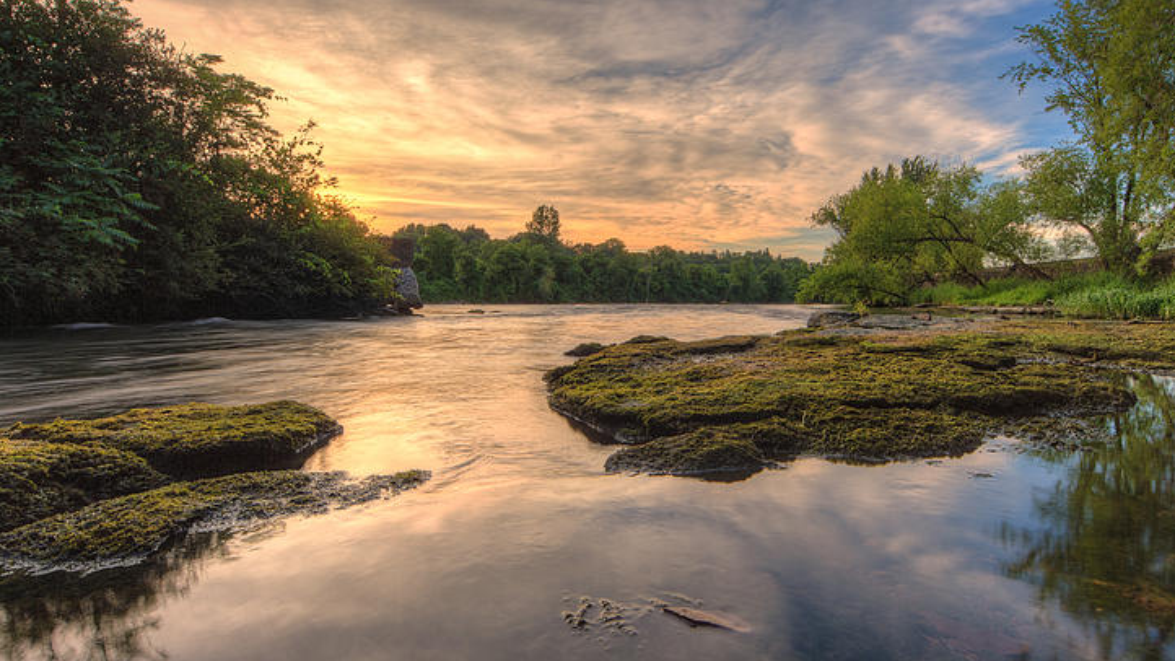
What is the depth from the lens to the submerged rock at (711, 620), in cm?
212.3
